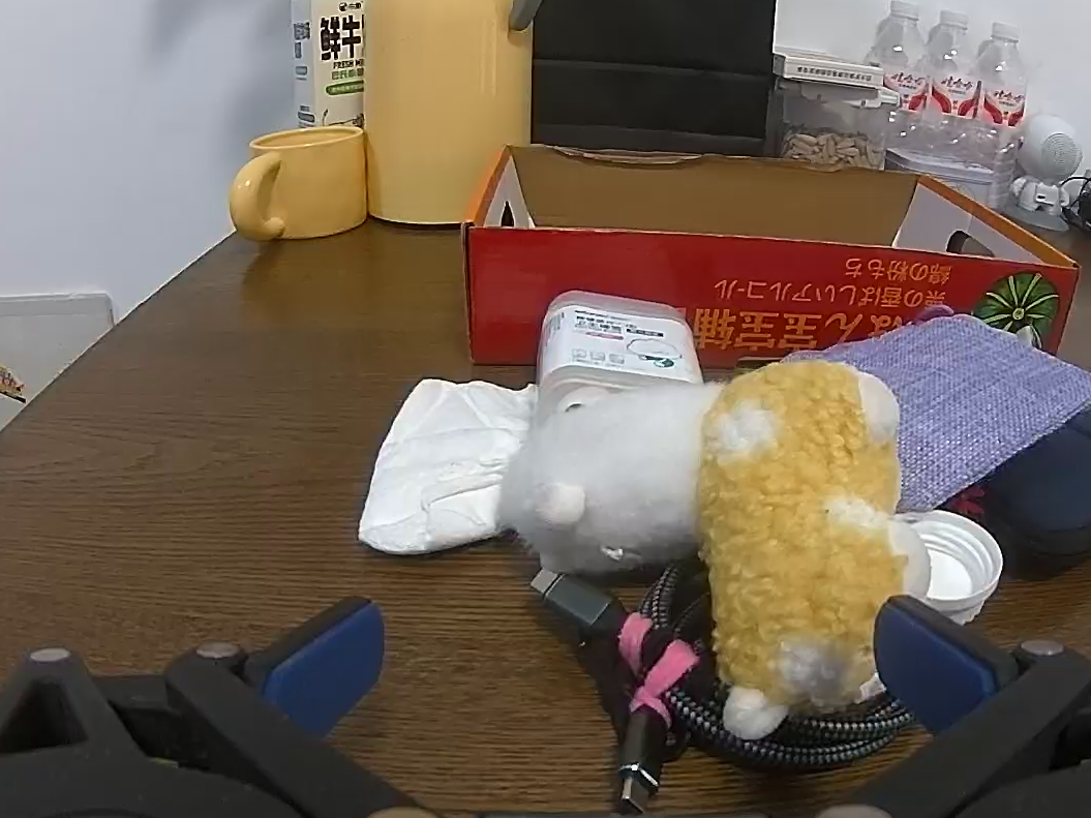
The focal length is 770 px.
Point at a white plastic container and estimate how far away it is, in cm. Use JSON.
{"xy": [597, 344], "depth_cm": 29.3}
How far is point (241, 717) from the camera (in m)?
0.076
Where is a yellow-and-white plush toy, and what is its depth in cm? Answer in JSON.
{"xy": [804, 545], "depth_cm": 17.6}
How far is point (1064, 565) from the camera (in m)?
0.250
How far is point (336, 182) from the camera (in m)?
0.554
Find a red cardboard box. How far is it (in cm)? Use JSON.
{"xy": [776, 255], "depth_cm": 35.6}
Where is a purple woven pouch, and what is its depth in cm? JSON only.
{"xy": [976, 396], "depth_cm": 25.2}
